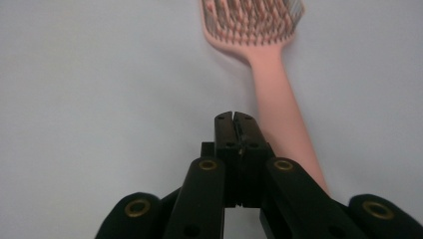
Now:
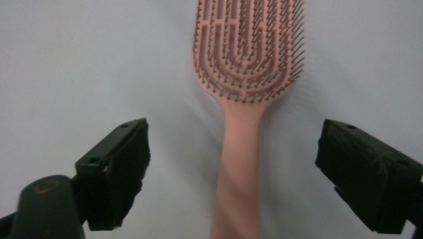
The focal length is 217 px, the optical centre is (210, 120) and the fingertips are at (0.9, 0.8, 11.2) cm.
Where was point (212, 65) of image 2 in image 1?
[225, 27]
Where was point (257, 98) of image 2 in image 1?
[273, 40]
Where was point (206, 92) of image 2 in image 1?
[223, 51]
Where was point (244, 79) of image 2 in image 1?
[257, 30]
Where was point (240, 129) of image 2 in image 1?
[266, 64]
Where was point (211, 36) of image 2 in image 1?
[217, 8]
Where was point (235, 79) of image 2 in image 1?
[249, 31]
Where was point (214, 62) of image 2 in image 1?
[226, 25]
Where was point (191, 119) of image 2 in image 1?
[214, 80]
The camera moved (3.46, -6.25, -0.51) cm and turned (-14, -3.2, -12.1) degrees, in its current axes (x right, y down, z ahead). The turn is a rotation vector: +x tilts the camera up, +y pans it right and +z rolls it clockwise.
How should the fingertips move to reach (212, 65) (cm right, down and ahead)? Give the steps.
In image 1: (225, 27)
Lens distortion: small
With the camera's turn undone = (225, 27) rotated by (14, 3.2, 12.1) degrees = (269, -38)
Disparity in y = -38 − 65 = -103 px
Pixels from centre = -38 − 120 = -158 px
Depth = (focal length × move down − pixels from centre × move ahead) / disparity = (217 × (-6.25) − (-158) × (-0.51)) / (-103) = (-1356.25 − 80.58) / (-103) = -1436.83 / (-103) = 13.9 cm
Right of the camera = (x − centre x) × depth / focal length = (212 − 210) × 13.9 / 217 = 0.1 cm
Down from the camera = (y − centre y) × depth / focal length = (65 − 120) × 13.9 / 217 = -3.5 cm
Offset = (right, down, depth) − fingertips = (0.1, -3.5, 13.9) − (0.9, 0.8, 11.2) = (-0.8, -4.3, 2.7) cm
Would the fingertips close on that exact spot? no
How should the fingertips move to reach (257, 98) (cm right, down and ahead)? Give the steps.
In image 1: (273, 40)
Lens distortion: small
With the camera's turn undone = (273, 40) rotated by (14, 3.2, 12.1) degrees = (319, -10)
Disparity in y = -10 − 98 = -108 px
Pixels from centre = -10 − 120 = -130 px
Depth = (focal length × move down − pixels from centre × move ahead) / disparity = (217 × (-6.25) − (-130) × (-0.51)) / (-108) = (-1356.25 − 66.3) / (-108) = -1422.55 / (-108) = 13.2 cm
Right of the camera = (x − centre x) × depth / focal length = (257 − 210) × 13.2 / 217 = 2.9 cm
Down from the camera = (y − centre y) × depth / focal length = (98 − 120) × 13.2 / 217 = -1.3 cm
Offset = (right, down, depth) − fingertips = (2.9, -1.3, 13.2) − (0.9, 0.8, 11.2) = (2.0, -2.1, 2.0) cm
Would the fingertips close on that exact spot? no
